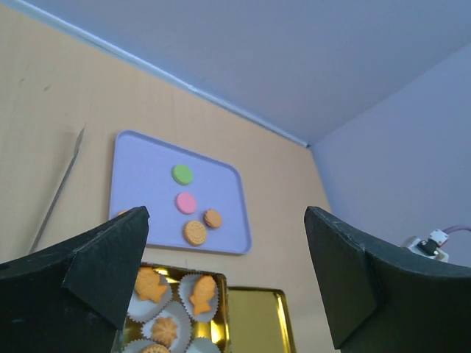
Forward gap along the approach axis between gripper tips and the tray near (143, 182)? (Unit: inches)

9.7

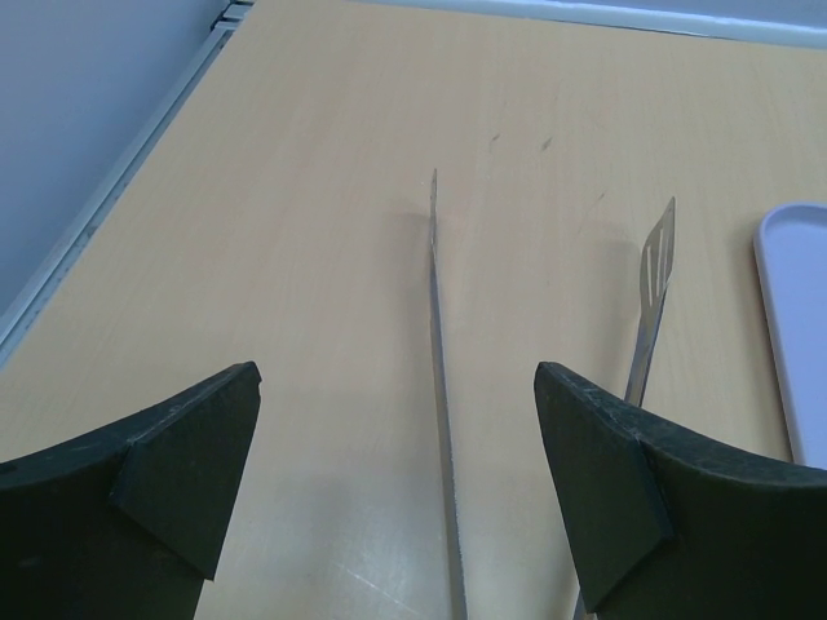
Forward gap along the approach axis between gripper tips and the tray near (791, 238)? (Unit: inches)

5.4

